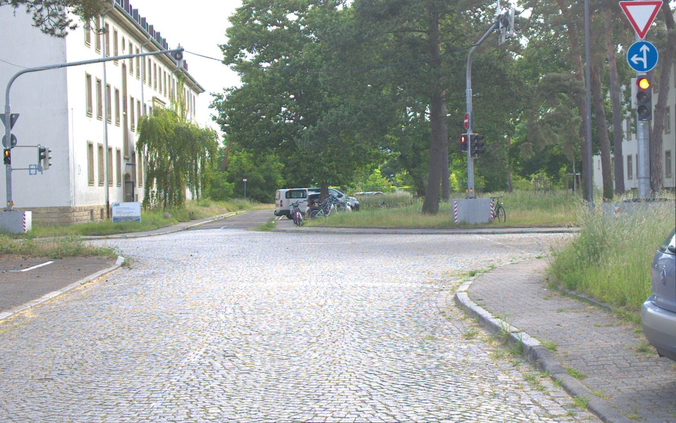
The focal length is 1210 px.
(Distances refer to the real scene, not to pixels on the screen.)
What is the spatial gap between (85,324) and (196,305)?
232cm

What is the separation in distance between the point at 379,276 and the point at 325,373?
1116cm

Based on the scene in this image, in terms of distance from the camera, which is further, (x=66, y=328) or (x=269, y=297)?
(x=269, y=297)

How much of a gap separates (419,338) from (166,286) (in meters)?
8.60

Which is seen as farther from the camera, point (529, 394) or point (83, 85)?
point (83, 85)

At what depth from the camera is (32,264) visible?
2594 centimetres

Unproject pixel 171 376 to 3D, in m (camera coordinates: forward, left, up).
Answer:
(10.08, 1.37, -1.41)

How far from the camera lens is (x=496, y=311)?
14.5m

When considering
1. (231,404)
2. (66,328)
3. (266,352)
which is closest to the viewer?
(231,404)

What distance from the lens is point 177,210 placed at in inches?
2783

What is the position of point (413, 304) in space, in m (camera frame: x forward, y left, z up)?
(16.72, -1.07, -1.33)

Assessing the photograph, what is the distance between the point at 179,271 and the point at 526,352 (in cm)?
1378

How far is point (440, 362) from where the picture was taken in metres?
10.9

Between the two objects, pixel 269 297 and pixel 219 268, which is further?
pixel 219 268

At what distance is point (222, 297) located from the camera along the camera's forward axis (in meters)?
17.7

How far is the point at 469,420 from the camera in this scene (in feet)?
26.5

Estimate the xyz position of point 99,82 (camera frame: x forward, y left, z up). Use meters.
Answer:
(61.52, 12.06, 6.32)

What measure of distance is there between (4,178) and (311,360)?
47.5m

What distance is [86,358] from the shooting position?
1143 centimetres

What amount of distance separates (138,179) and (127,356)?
63410mm

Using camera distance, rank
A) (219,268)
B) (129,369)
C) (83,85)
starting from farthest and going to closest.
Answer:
(83,85)
(219,268)
(129,369)

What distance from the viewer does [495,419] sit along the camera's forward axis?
8.18 meters

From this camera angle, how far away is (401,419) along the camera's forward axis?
8.06 meters
